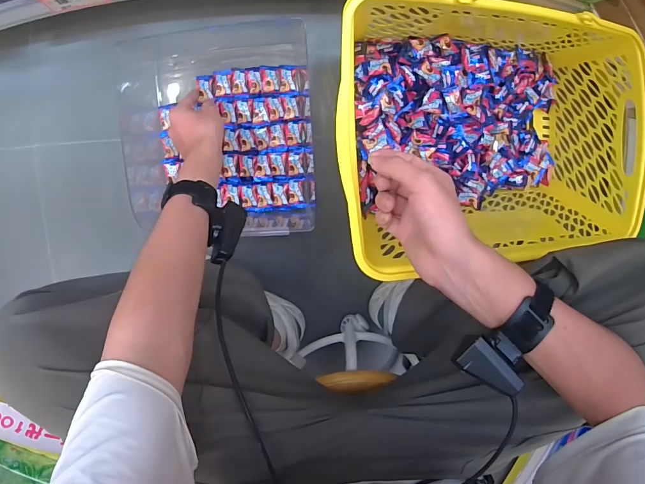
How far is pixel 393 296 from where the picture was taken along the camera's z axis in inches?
25.03

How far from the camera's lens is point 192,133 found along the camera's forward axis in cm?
44.6

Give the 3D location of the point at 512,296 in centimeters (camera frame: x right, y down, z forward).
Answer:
(15.7, 4.6, 29.3)

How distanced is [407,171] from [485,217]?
0.903 ft

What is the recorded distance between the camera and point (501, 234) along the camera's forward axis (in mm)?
497

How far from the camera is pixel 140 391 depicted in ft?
0.788

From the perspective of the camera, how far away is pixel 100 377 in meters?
0.241

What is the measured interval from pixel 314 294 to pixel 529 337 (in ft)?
1.513

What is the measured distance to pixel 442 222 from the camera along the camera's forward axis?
314 millimetres

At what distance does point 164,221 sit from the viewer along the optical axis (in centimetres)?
34.7

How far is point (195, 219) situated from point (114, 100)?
353mm

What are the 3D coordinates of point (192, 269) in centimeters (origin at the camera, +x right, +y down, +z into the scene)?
(-11.6, 2.6, 34.1)

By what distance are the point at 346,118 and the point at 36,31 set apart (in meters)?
0.583

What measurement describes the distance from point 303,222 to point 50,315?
0.430 meters

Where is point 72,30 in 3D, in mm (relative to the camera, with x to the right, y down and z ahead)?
(-419, -370, 507)

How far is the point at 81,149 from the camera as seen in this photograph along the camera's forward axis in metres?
0.571

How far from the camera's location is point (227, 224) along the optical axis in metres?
0.428

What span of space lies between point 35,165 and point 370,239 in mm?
610
